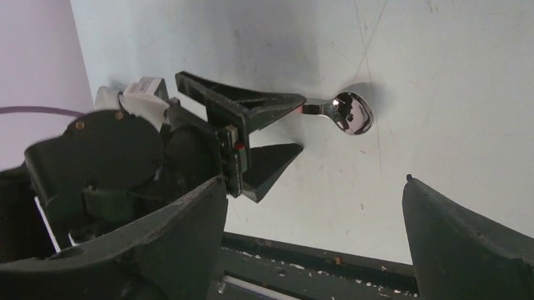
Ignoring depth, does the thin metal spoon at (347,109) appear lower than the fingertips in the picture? No.
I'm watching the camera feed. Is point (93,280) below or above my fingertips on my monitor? Below.
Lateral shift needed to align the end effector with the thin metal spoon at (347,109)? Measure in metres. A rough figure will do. Right: 0.03 m.
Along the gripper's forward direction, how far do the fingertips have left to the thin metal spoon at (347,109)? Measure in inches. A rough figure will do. Approximately 6 in.
